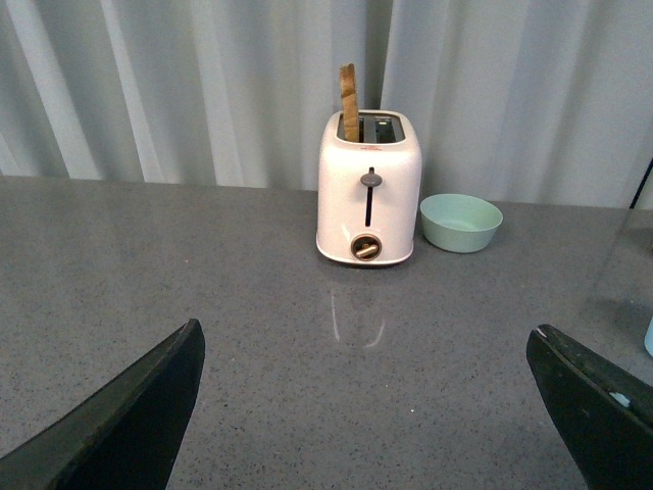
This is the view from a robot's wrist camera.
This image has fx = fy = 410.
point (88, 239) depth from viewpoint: 62.3 centimeters
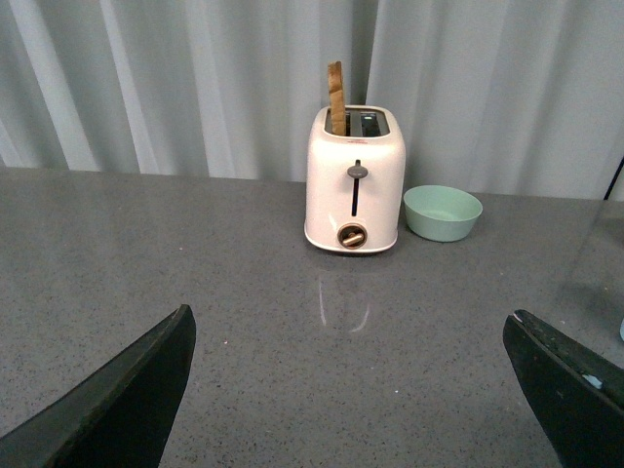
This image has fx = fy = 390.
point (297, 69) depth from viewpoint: 65.4 centimeters
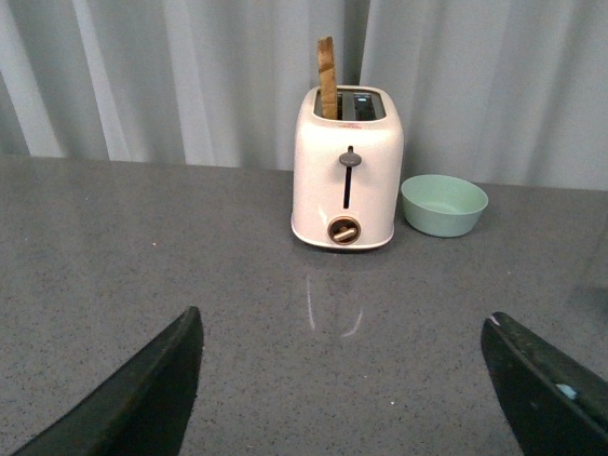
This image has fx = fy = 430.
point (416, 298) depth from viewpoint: 48.7 centimeters
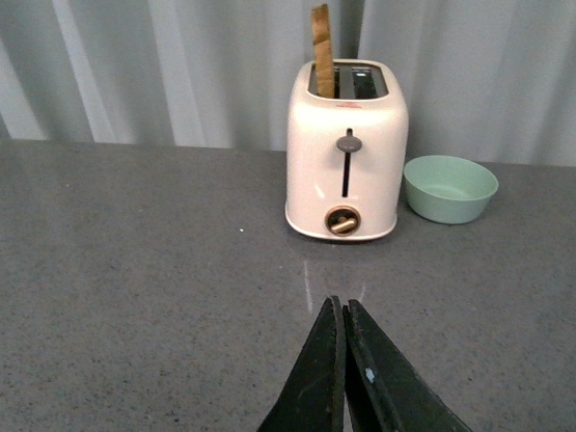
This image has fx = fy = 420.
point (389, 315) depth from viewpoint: 39.8 centimeters
